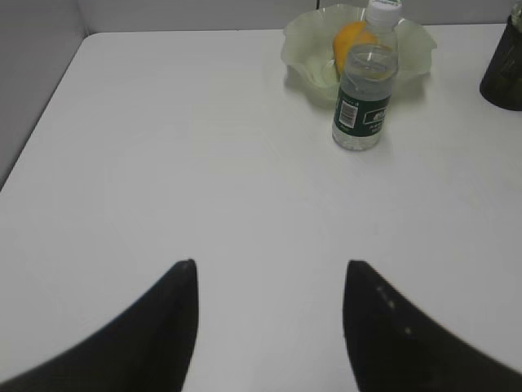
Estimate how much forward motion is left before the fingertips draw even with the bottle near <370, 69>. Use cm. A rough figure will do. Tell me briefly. 33 cm forward.
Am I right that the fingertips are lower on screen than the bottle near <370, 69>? Yes.
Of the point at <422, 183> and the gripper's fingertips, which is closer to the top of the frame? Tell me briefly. The point at <422, 183> is nearer the top of the frame than the gripper's fingertips.
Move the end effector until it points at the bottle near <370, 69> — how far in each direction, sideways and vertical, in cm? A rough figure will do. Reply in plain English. 11 cm to the right and 4 cm up, then it's aligned.
